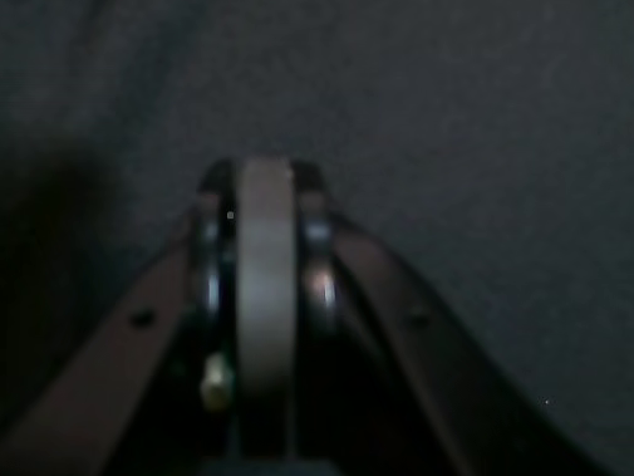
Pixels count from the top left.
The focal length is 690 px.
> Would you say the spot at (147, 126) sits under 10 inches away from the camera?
Yes
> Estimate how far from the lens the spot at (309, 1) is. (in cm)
18.3 centimeters
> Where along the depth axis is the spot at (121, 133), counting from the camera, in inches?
7.2 inches
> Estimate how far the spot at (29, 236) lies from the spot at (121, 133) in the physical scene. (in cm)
3.8 centimeters
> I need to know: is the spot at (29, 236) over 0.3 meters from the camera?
No
